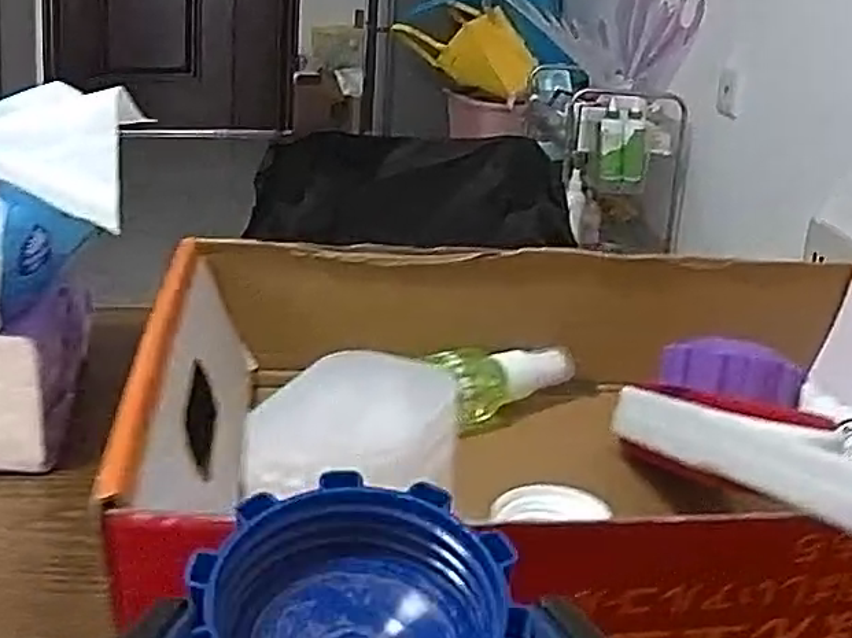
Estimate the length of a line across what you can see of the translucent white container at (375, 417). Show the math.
True size ~ 5.8 cm
Opposite edges: (246, 426), (456, 417)
Size in pixels = sqrt((456 - 246)**2 + (426 - 417)**2) = 210 px
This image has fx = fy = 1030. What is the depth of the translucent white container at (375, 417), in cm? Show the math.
Depth = focal length * true size / size in pixels = 1030 * 5.8 / 210 = 28.4 cm
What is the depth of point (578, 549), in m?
0.252
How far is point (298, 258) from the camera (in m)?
0.455
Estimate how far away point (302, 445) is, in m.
0.260
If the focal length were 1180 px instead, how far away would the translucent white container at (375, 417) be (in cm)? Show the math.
Depth = focal length * true size / size in pixels = 1180 * 5.8 / 210 = 32.6 cm
